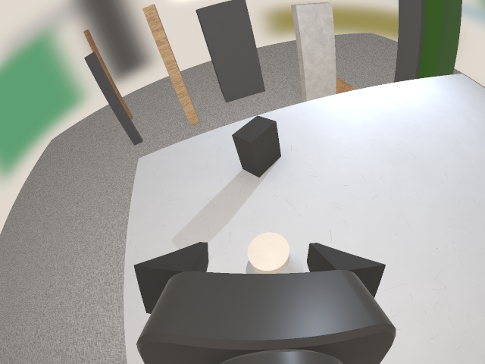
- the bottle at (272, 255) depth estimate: 14.4 cm
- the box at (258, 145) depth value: 34.9 cm
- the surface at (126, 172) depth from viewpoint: 204.9 cm
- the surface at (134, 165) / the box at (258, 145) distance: 209.7 cm
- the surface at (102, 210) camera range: 175.3 cm
